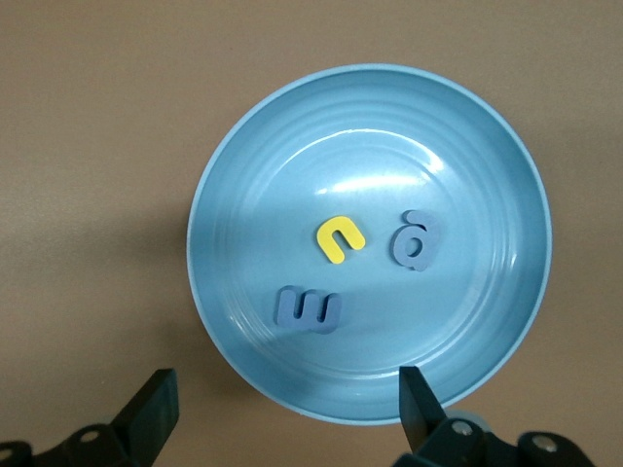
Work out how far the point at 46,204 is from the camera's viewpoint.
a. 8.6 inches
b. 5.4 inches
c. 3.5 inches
a. 8.6 inches
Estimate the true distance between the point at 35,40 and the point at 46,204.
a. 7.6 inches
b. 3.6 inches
b. 3.6 inches
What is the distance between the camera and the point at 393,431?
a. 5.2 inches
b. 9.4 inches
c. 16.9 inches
b. 9.4 inches
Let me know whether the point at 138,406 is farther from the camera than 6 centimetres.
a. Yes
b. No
a. Yes
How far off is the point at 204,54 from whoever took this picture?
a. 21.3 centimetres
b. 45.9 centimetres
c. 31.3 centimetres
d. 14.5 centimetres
a. 21.3 centimetres
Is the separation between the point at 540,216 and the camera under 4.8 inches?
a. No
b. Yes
a. No
